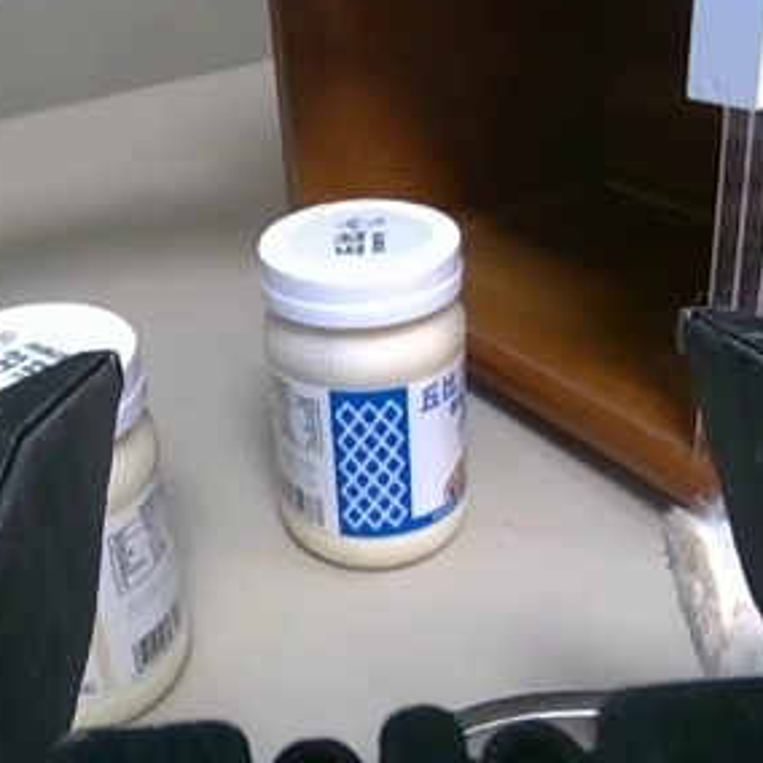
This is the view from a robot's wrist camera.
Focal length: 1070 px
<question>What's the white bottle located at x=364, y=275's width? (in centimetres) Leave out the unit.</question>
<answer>5.0</answer>
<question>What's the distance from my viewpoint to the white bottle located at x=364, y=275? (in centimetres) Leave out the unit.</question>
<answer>26.3</answer>
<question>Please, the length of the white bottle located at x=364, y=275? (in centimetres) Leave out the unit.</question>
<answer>9.9</answer>
